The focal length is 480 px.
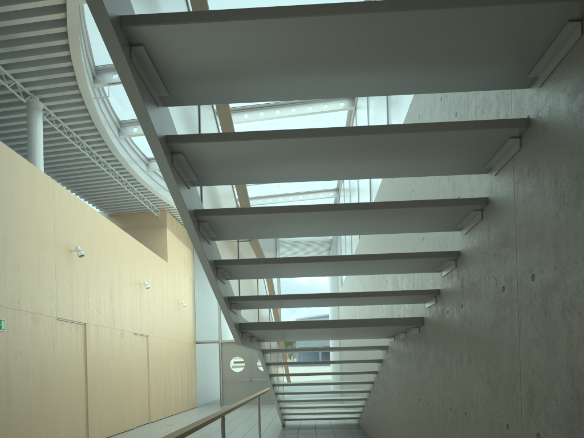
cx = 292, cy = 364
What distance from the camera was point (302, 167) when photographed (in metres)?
2.33

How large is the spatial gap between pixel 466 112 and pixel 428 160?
0.76m

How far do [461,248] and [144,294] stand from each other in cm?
929

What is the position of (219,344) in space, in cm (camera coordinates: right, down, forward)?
(-237, -63, 1589)

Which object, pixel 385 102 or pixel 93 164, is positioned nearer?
pixel 385 102

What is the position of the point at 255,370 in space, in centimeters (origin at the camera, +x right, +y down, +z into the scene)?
(-121, 23, 1592)

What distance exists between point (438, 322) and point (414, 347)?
0.84 m

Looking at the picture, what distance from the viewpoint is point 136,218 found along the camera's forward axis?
13058 millimetres

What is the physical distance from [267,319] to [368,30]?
5321 mm

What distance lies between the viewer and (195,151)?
213 cm

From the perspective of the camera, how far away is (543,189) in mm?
1888

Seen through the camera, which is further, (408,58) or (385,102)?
(385,102)

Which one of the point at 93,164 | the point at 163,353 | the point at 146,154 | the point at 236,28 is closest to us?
the point at 236,28

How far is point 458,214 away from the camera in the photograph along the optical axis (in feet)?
8.59

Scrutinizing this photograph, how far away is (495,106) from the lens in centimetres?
234

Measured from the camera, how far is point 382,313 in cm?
615

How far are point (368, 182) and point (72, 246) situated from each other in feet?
15.7

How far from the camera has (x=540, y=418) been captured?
77.6 inches

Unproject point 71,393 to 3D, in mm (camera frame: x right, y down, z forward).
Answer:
(-3490, 470, 7651)

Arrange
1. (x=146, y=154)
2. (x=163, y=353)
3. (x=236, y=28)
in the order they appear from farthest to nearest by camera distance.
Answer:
(x=163, y=353) > (x=146, y=154) > (x=236, y=28)

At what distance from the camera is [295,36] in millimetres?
1639

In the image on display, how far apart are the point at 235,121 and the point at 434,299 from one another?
23.4 ft

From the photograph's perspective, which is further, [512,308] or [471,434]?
[471,434]
